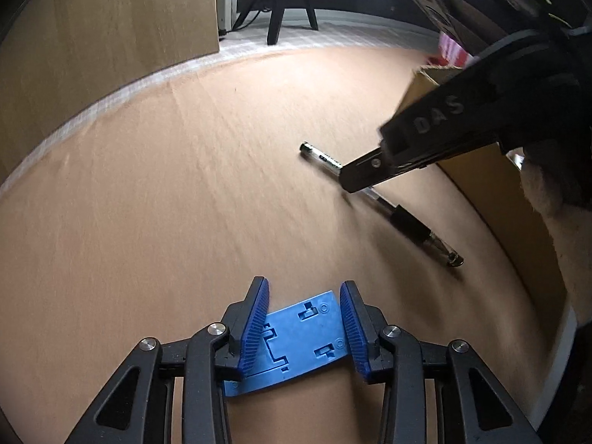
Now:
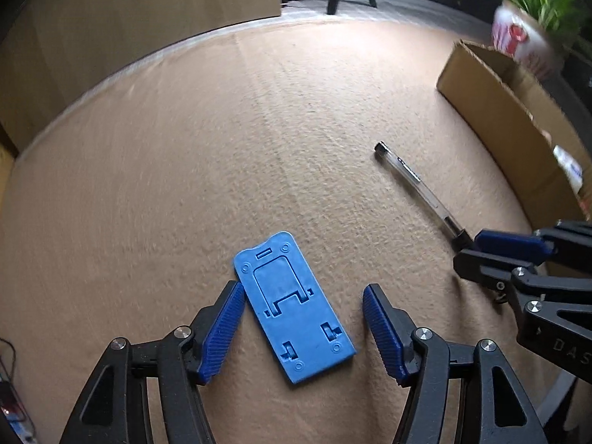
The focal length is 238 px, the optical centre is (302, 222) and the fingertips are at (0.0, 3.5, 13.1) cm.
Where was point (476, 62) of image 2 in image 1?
[436, 87]
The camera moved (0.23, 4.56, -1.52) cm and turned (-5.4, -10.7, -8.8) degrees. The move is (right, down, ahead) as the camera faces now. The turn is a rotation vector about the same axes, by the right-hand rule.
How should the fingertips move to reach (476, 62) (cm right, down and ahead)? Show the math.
Same point in image 1: (436, 87)
Lens distortion: too large to triangulate
Estimated depth ≈ 14.4 cm
Right of the camera ≈ 17.0 cm
Down from the camera ≈ -15.6 cm
Offset = (right, down, depth) - fingertips = (17.0, -15.6, 14.4) - (0.0, 3.5, 13.1) = (17.0, -19.1, 1.3) cm
Is that point where the fingertips would close? no
